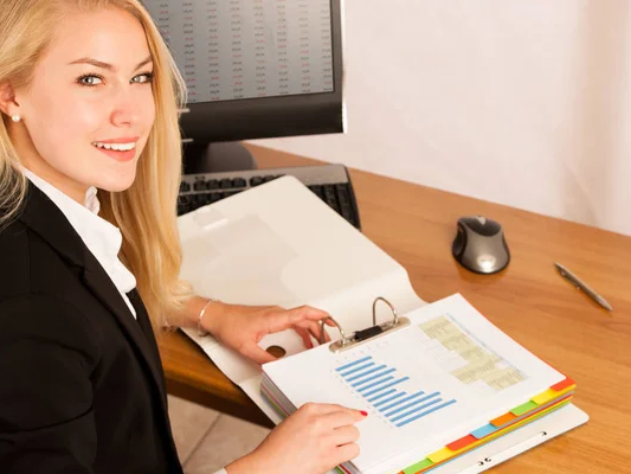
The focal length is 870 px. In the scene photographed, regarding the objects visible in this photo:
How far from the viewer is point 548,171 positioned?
208 centimetres

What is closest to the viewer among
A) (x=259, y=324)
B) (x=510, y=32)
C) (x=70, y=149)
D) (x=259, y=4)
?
(x=70, y=149)

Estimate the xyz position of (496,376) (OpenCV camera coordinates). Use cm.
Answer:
(21, 16, 102)

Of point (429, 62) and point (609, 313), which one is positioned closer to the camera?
point (609, 313)

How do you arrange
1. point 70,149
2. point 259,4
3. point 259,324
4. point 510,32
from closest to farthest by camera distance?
point 70,149 < point 259,324 < point 259,4 < point 510,32

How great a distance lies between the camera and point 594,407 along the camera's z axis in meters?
1.05

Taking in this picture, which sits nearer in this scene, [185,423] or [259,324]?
[259,324]

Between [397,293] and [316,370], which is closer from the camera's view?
[316,370]

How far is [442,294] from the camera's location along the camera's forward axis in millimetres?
1244

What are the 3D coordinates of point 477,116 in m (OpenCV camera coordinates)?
(0.39, -0.29, 2.09)

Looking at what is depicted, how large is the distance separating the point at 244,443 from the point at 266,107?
1.00 m

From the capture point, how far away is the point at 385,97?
7.10 feet

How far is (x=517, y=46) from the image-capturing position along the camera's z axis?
6.38 feet

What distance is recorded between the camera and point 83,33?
931 millimetres

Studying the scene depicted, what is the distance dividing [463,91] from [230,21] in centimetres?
85

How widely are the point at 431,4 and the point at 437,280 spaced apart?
3.09 ft

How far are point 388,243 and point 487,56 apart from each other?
31.9 inches

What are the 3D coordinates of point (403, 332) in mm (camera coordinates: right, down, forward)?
(110, 119, 1086)

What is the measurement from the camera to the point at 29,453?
814mm

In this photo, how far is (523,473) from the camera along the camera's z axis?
37.9 inches

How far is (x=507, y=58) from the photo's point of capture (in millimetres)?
1974

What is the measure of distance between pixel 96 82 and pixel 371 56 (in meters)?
1.25

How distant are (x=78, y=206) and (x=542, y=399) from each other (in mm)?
585
